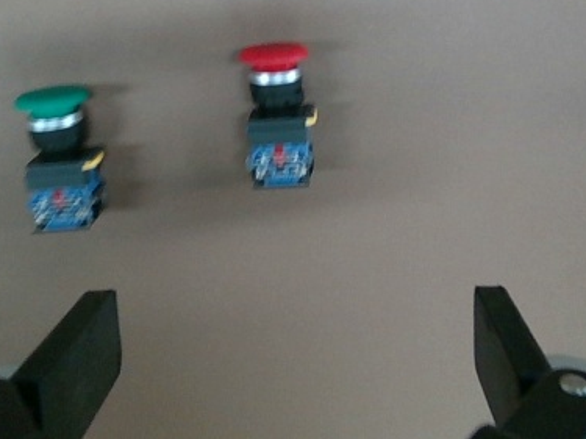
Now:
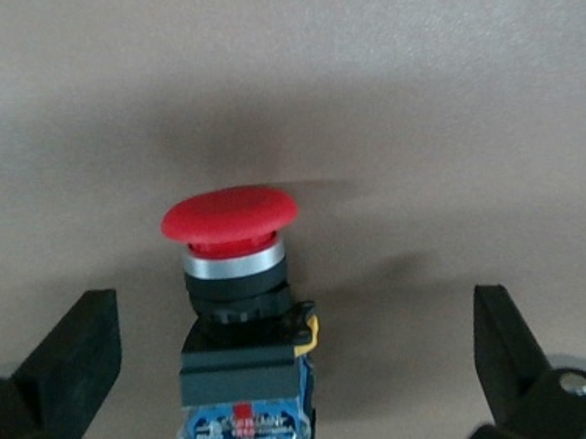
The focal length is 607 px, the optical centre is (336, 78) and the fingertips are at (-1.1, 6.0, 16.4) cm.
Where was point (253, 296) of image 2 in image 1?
[285, 94]
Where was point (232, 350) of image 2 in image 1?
[273, 119]
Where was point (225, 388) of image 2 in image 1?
[271, 136]
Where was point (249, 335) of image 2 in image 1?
[283, 112]
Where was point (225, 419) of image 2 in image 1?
[270, 153]
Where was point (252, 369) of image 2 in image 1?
[284, 128]
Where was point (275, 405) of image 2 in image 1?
[295, 146]
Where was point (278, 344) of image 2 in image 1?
[297, 117]
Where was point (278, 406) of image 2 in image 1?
[297, 147]
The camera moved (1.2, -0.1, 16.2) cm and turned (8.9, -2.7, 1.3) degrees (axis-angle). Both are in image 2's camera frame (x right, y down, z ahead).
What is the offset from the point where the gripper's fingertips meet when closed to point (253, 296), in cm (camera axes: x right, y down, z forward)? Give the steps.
Same point in image 1: (285, 94)
Lens distortion: small
Without the rotation = (285, 94) rotated by (-8.9, 2.7, -1.3) degrees = (315, 190)
Shift in y = 190 − 296 = -106 px
Pixels from centre = 190 − 78 = 112 px
Depth = (focal length × move down − pixels from centre × move ahead) / shift = (607 × (-0.1) − 112 × 16.2) / (-106) = (-60.7 − 1814.4) / (-106) = -1875.1 / (-106) = 17.7 cm
Right of the camera = (x − centre x) × depth / focal length = (253 − 336) × 17.7 / 607 = -2.4 cm
Down from the camera = (y − centre y) × depth / focal length = (296 − 78) × 17.7 / 607 = 6.4 cm
Offset = (right, down, depth) − fingertips = (-2.4, 6.4, 17.7) − (-1.1, 6.0, 16.4) = (-1.3, 0.4, 1.3) cm
Would closing now pinch that exact spot? maybe
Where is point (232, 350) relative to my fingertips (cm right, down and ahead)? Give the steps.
Same point in image 1: (273, 119)
Lens distortion: small
Without the rotation = (273, 119) rotated by (-8.9, 2.7, -1.3) degrees = (303, 216)
Shift in y = 216 − 350 = -134 px
Pixels from centre = 216 − 78 = 138 px
Depth = (focal length × move down − pixels from centre × move ahead) / shift = (607 × (-0.1) − 138 × 16.2) / (-134) = (-60.7 − 2235.6) / (-134) = -2296.3 / (-134) = 17.1 cm
Right of the camera = (x − centre x) × depth / focal length = (232 − 336) × 17.1 / 607 = -2.9 cm
Down from the camera = (y − centre y) × depth / focal length = (350 − 78) × 17.1 / 607 = 7.7 cm
Offset = (right, down, depth) − fingertips = (-2.9, 7.7, 17.1) − (-1.1, 6.0, 16.4) = (-1.8, 1.7, 0.7) cm
Would closing now pinch that exact spot? no
